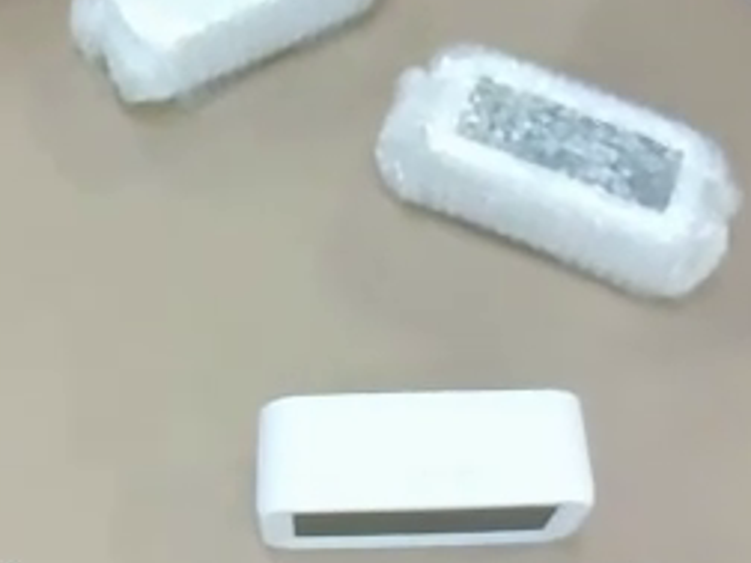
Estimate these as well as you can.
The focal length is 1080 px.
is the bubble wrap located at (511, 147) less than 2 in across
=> nope
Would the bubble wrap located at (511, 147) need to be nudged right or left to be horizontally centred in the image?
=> left
